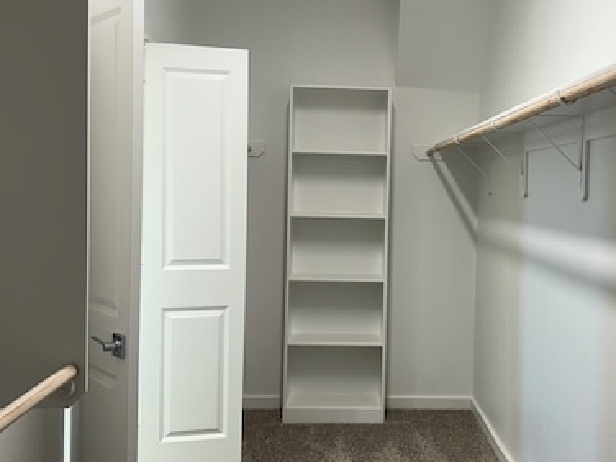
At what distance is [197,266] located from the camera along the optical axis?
2906mm

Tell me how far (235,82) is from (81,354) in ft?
6.54

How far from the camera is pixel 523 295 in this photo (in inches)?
109

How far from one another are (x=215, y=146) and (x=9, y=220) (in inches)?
72.7

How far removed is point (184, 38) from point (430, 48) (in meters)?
1.44

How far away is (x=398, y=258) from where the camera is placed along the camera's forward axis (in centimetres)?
389

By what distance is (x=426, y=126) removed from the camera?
383cm

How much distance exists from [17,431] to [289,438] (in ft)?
6.06

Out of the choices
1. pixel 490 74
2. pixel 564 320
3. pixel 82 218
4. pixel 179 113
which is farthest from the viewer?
pixel 490 74

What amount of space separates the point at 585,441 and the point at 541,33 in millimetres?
1692

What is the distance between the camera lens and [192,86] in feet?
9.36

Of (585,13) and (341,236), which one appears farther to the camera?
(341,236)

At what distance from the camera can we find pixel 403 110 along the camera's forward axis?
383 centimetres

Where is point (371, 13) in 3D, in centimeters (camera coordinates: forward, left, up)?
(382, -40, 138)

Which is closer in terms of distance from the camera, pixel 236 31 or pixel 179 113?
pixel 179 113

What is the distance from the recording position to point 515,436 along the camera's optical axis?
2.87 meters

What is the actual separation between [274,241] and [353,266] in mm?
522

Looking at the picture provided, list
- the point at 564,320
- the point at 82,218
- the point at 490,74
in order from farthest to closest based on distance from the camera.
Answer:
the point at 490,74 → the point at 564,320 → the point at 82,218

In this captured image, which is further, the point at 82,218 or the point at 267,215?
the point at 267,215

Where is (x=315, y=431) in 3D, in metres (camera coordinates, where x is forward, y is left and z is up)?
(3.55, -0.05, -1.14)

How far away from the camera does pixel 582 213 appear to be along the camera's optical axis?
205cm

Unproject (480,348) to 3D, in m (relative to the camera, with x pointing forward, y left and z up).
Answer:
(3.66, -1.06, -0.71)

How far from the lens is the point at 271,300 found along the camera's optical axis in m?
3.98
